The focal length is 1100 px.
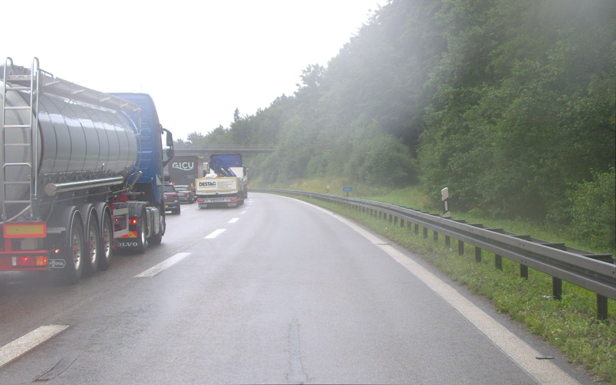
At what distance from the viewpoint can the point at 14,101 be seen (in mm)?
14756

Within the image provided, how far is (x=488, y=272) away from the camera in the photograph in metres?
16.6

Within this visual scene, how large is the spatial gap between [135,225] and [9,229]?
4.78 meters

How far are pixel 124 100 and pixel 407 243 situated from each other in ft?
25.3

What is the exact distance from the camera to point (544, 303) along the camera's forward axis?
12.5 metres

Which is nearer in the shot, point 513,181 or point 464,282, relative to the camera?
point 464,282

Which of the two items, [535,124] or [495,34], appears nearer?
[535,124]

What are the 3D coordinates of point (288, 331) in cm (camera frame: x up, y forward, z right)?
(-141, 1092, -18)

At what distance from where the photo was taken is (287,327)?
11.2 metres

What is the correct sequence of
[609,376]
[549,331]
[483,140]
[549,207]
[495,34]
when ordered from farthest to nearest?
[495,34] → [483,140] → [549,207] → [549,331] → [609,376]

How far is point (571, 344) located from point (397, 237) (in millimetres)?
19137

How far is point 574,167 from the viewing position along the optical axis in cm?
3617

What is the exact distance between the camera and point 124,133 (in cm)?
2185

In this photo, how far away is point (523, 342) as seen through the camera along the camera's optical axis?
10140mm

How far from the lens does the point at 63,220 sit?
47.7ft

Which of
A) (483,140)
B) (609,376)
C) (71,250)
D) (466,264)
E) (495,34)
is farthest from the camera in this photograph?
(495,34)

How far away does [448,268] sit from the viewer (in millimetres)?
18335

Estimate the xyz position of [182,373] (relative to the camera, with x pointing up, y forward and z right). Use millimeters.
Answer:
(-1434, 8579, -967)

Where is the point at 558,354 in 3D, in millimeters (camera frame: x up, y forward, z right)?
(-1427, 9528, 2187)

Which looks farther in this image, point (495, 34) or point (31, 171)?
point (495, 34)

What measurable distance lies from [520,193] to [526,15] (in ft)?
26.6

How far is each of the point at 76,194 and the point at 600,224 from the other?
52.1 ft

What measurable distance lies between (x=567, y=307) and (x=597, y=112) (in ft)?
75.1
